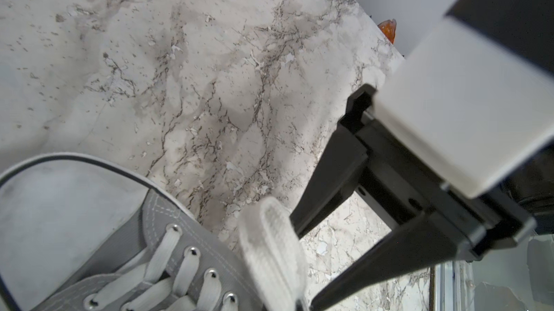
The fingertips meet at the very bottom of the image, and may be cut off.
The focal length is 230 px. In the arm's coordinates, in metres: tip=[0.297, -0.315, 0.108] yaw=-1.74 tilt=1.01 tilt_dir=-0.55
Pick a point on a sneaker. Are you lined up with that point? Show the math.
Sneaker: at (104, 274)
Where the gripper would land if lowered vertically: (239, 306)
Error right in the image ~ -0.067 m
Error up in the image ~ 0.014 m
Image right, in the arm's axes = (cos(yaw), sin(yaw)) = (cos(-1.74), sin(-1.74)) = (-0.168, -0.986)
Image up, in the arm's axes = (-sin(yaw), cos(yaw)) = (0.986, -0.168)
Move = error right * image right + error up * image up = -0.067 * (-0.168, -0.986) + 0.014 * (0.986, -0.168) = (0.025, 0.064) m
Goal = tip + move = (0.297, -0.315) + (0.025, 0.064) = (0.322, -0.251) m
Length of the move = sqrt(0.025**2 + 0.064**2) = 0.069 m
Lined up (within 0.02 m)? 0.069 >= 0.02, so no
